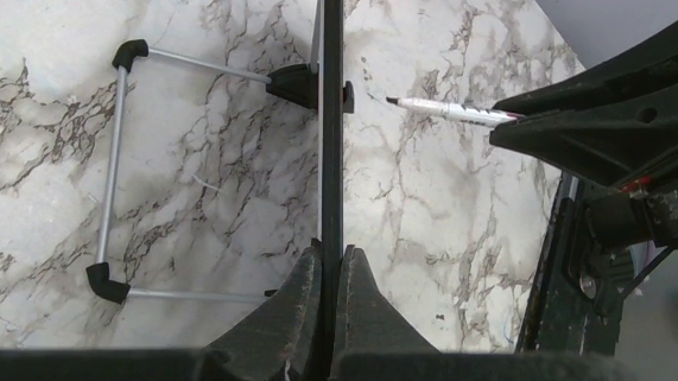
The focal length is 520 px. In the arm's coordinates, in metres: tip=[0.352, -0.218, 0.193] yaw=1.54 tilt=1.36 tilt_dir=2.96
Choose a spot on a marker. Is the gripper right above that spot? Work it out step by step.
Marker: pixel (457, 112)
Going straight down, the gripper lands at: (155, 340)
Gap right in the image ~ 0.109 m
Gap up in the image ~ 0.118 m
Image right, in the arm's axes = (cos(yaw), sin(yaw)) = (cos(1.54), sin(1.54)) = (0.031, 1.000)
Image up, in the arm's axes = (-sin(yaw), cos(yaw)) = (-1.000, 0.031)
Move = gap right * image right + gap up * image up = 0.109 * (0.031, 1.000) + 0.118 * (-1.000, 0.031) = (-0.115, 0.113) m
Goal = tip + move = (0.352, -0.218) + (-0.115, 0.113) = (0.237, -0.105) m
Length of the move = sqrt((-0.115)**2 + 0.113**2) = 0.161 m
Lined up (within 0.02 m)? 0.161 >= 0.02, so no
